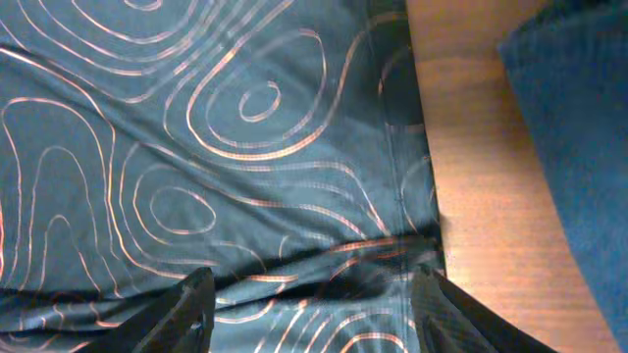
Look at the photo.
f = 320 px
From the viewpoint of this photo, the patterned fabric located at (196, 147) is 7.2 inches away.
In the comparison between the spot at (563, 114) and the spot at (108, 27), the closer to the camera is the spot at (563, 114).
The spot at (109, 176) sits 7.9 inches from the camera.
